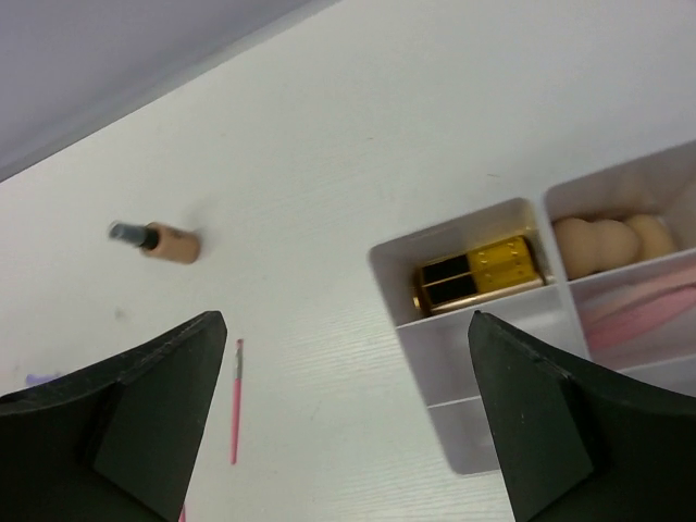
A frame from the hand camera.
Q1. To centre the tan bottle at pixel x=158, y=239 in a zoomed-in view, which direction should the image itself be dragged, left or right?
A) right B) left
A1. A)

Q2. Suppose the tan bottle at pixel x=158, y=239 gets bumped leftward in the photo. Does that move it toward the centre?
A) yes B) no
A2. B)

